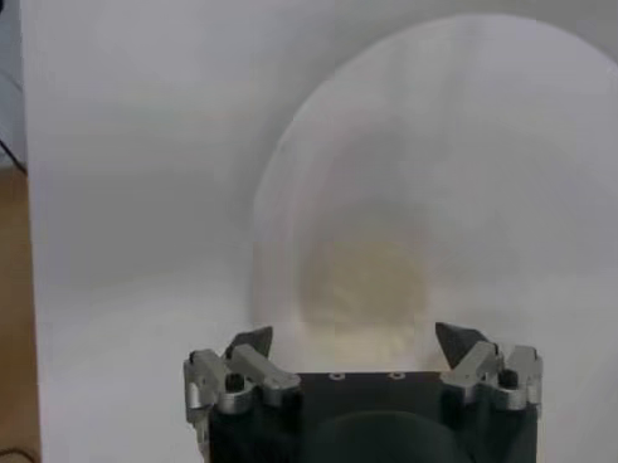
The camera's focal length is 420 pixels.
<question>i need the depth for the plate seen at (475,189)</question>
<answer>Roughly 26.6 cm</answer>
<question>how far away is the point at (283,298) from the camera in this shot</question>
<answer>Roughly 25.1 cm</answer>
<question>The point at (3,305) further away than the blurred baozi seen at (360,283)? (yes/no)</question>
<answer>Yes</answer>
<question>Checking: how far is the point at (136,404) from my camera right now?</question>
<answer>Roughly 25.3 cm</answer>
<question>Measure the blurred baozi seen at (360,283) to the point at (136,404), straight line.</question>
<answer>Roughly 15.4 cm</answer>
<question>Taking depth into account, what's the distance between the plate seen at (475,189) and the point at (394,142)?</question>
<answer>Roughly 6.4 cm</answer>
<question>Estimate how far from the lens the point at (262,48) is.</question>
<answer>Roughly 25.0 cm</answer>
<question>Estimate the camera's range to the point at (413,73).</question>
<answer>Roughly 24.0 cm</answer>
